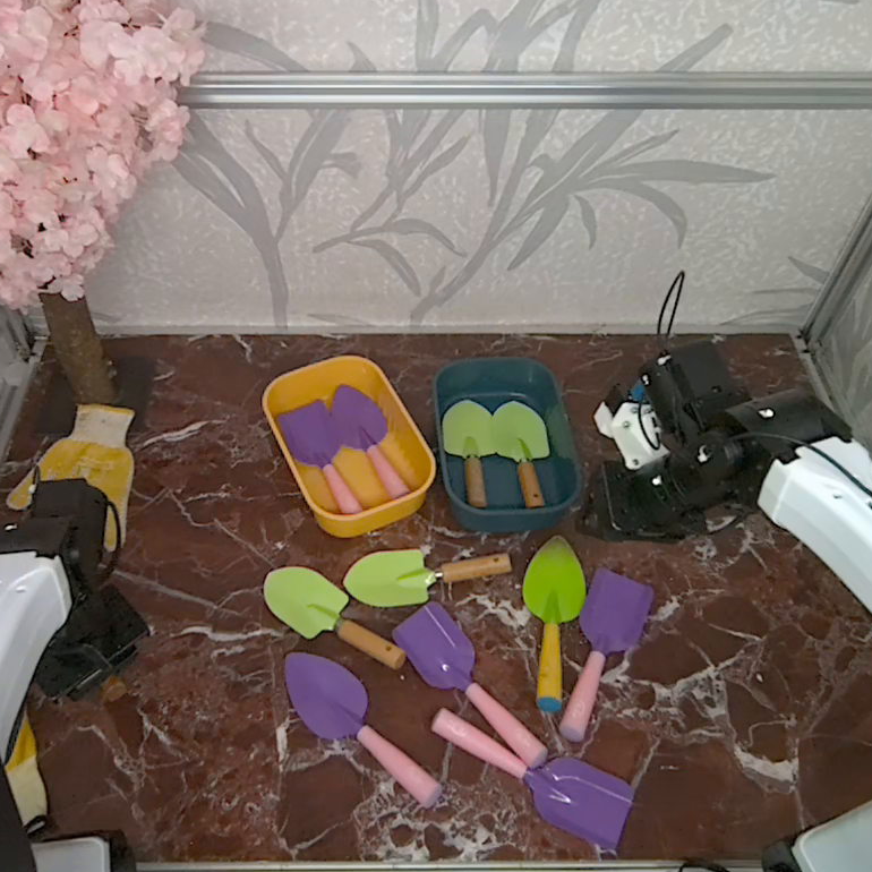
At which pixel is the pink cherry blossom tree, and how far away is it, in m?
(3, 69), 0.686 m
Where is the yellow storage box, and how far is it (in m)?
(345, 446), 1.091 m
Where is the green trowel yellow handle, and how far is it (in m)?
(553, 583), 0.971 m
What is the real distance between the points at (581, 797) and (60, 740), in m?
0.533
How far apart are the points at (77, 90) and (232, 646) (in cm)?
58.6
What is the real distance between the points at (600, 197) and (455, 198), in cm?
19.3
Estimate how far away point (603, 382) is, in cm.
118.1
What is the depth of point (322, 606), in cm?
95.4
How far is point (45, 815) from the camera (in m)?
0.807
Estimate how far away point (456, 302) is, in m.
1.242
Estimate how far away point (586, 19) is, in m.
0.925
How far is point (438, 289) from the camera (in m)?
1.219
